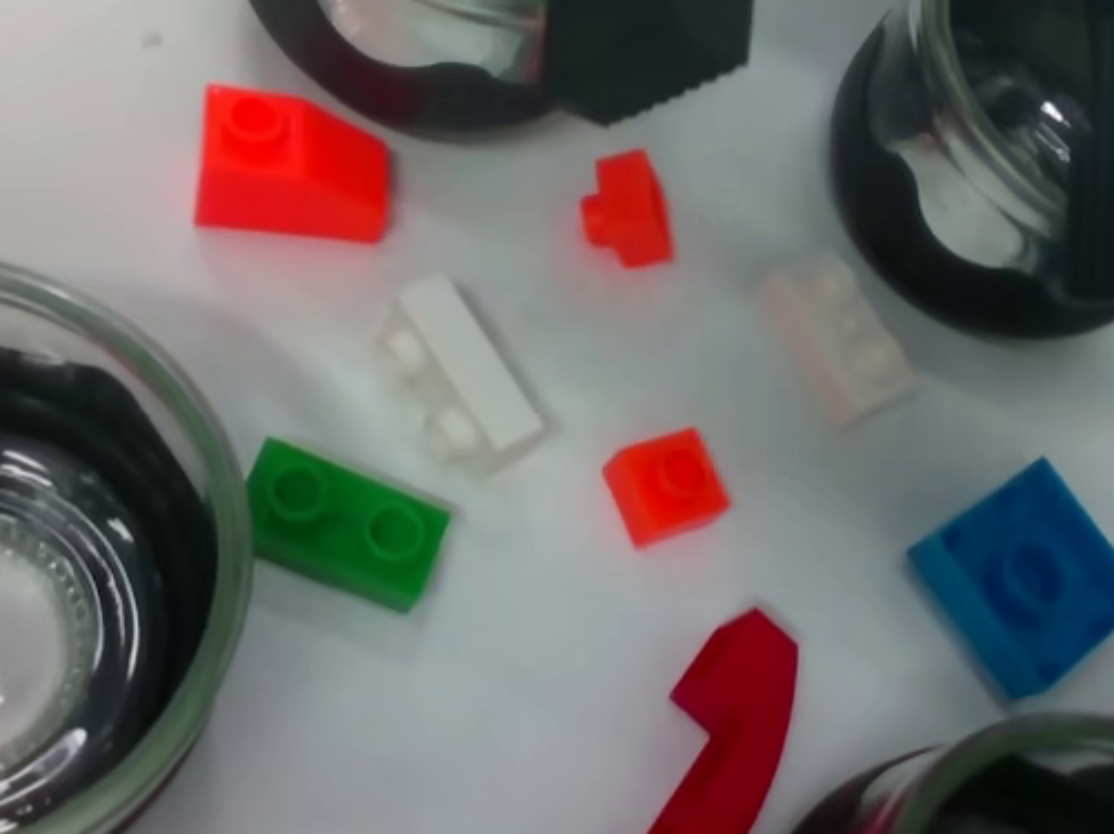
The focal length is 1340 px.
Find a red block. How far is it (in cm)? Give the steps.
Position in the image: (285, 167)
Edge pixels: (203, 155), (386, 173)
Size in pixels = √((386 − 203)² + (173 − 155)²) = 184 px
Physical size ≈ 3.2 cm
Distance from the camera = focal length × physical size / size in pixels = 1340 × 3.2 / 184 = 23.3 cm
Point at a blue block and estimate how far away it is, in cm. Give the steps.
Position in the image: (1021, 568)
Edge pixels: (975, 504), (1084, 656)
Size in pixels = √((1084 − 975)² + (656 − 504)²) = 187 px
Physical size ≈ 3.1 cm
Distance from the camera = focal length × physical size / size in pixels = 1340 × 3.1 / 187 = 22.2 cm
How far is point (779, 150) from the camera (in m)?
0.273
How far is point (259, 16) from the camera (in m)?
0.238
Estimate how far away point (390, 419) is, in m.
0.225
